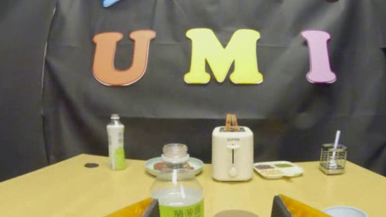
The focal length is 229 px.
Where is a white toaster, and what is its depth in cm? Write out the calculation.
Pixel: (232, 153)
Endpoints: (211, 152), (252, 152)
Size in pixels = 252 - 211 = 41 px
Real size ≈ 12.4 cm
Distance from the camera = focal length · real size / size in pixels = 229 · 12.4 / 41 = 69.3 cm
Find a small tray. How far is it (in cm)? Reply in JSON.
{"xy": [278, 170], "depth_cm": 74.8}
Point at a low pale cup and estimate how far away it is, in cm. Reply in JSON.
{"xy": [345, 216], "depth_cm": 24.0}
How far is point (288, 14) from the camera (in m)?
1.02
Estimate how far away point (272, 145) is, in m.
0.98
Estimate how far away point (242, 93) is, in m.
0.99
